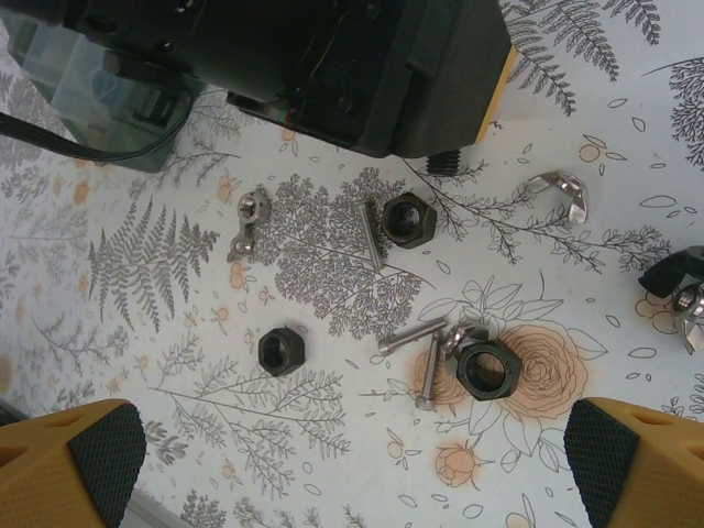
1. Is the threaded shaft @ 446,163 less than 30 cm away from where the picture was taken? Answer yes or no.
yes
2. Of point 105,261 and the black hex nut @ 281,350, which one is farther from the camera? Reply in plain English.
Looking at the black hex nut @ 281,350 and point 105,261, the one further back is point 105,261.
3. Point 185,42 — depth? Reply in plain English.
From where the picture was taken, point 185,42 is about 10.2 cm away.
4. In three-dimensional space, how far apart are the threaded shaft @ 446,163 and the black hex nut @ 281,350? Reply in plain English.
Straight-line distance, the threaded shaft @ 446,163 to the black hex nut @ 281,350: 13.7 cm.
